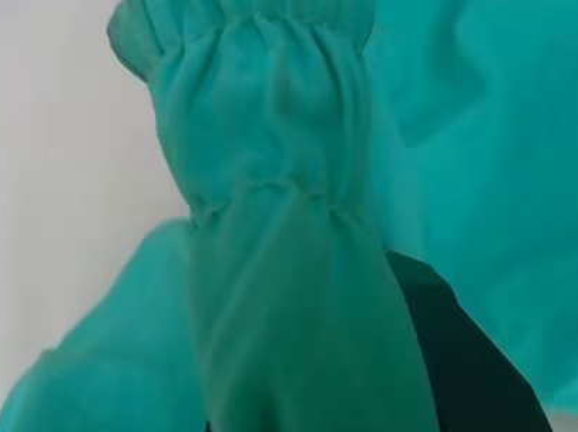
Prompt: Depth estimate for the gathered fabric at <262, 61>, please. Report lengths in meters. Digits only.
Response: 0.073

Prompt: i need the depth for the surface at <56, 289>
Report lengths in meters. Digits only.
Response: 0.235

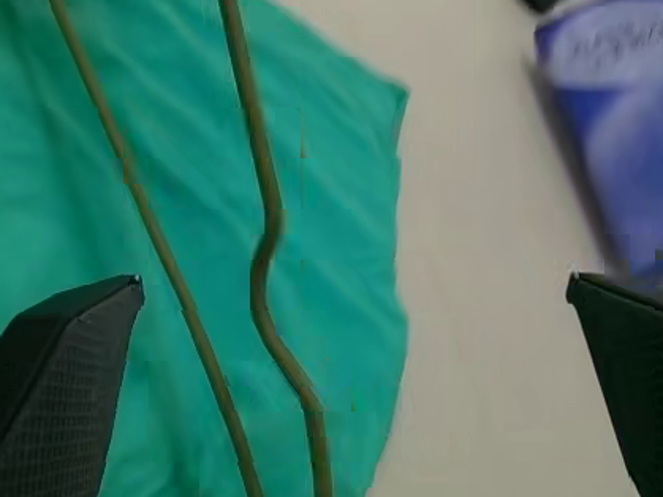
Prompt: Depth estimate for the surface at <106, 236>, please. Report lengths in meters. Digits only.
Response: 0.243

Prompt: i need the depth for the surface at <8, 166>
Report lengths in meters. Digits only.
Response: 0.226

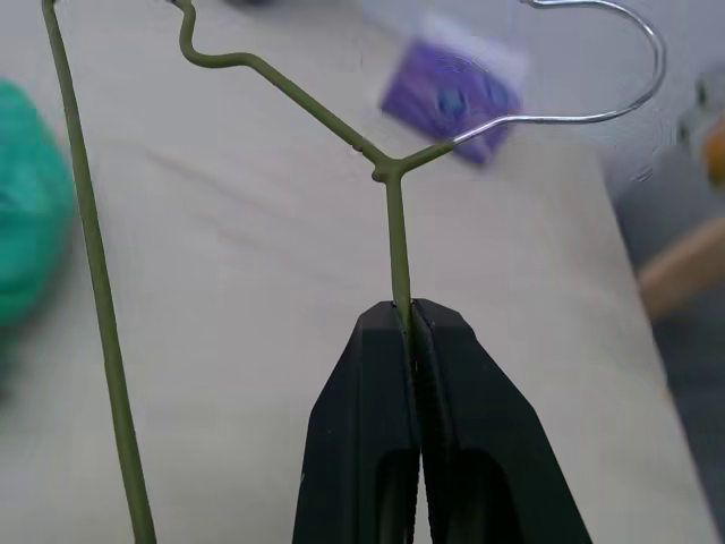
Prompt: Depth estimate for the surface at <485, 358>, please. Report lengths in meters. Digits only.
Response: 0.074

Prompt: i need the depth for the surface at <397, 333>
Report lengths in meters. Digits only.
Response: 0.078

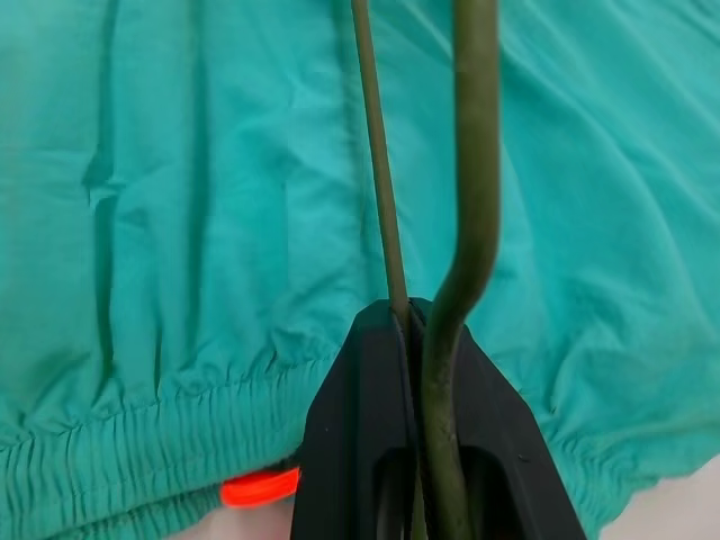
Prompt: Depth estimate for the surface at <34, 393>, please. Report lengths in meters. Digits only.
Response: 0.110

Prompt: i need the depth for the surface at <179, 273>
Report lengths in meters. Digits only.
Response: 0.128

